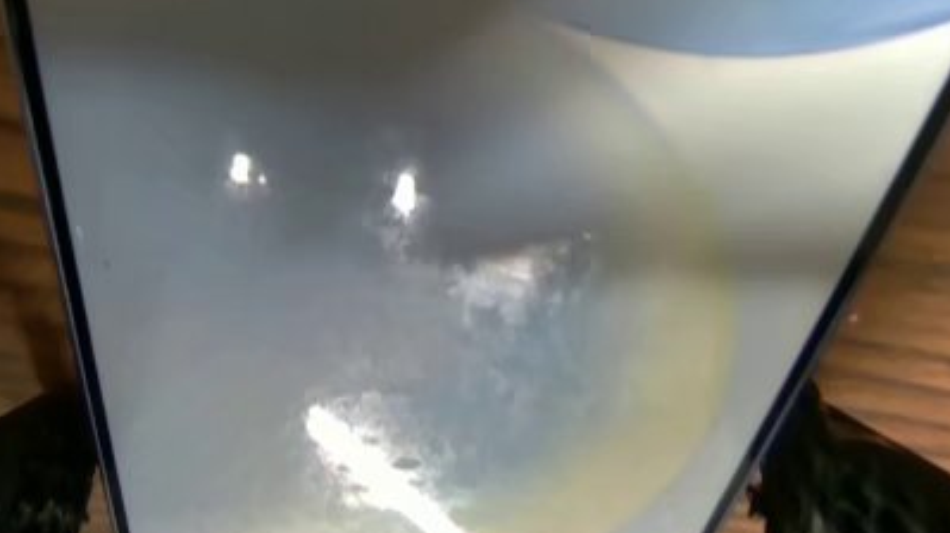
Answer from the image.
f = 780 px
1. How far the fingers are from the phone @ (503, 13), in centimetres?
roughly 5.7 centimetres
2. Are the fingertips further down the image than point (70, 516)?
no
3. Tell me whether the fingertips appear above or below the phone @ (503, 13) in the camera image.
below
